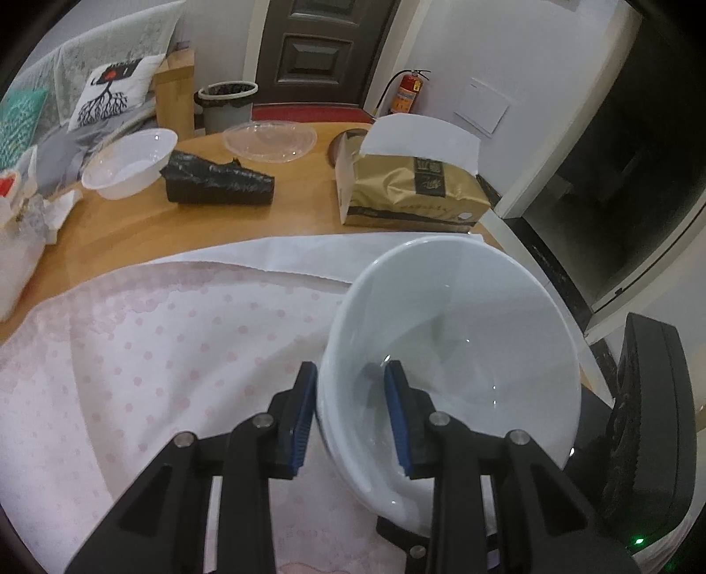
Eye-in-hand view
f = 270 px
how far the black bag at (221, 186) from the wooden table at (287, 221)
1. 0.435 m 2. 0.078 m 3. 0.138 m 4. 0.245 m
2
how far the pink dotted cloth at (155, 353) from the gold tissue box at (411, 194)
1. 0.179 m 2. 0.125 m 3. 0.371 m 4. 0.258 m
4
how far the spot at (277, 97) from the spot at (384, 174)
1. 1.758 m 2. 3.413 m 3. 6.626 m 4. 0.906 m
1
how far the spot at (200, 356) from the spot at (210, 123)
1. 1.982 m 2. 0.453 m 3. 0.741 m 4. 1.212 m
4
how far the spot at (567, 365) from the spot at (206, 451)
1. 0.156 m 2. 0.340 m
1
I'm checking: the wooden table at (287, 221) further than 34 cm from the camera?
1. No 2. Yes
1
